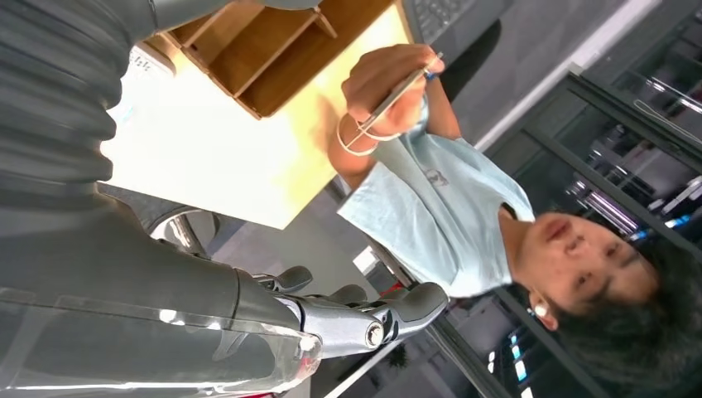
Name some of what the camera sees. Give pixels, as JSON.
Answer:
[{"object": "card", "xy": [402, 84]}]

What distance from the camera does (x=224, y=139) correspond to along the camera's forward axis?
1.606 feet

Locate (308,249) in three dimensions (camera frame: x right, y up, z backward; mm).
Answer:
(-138, -152, -1201)

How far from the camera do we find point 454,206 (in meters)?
0.636

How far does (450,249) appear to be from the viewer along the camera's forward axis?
0.580 metres

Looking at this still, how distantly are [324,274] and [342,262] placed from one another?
0.068 meters

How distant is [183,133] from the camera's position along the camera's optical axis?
0.445 meters

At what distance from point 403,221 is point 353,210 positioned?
0.273 feet

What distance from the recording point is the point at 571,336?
1.725ft

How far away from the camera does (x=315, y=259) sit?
116.9cm

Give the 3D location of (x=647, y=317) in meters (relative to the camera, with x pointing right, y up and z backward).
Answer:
(0.390, -0.148, -0.461)

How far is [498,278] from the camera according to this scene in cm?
61.4

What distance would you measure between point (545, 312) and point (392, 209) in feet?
0.968

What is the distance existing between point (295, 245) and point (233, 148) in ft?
2.454

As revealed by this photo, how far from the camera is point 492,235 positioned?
626 millimetres
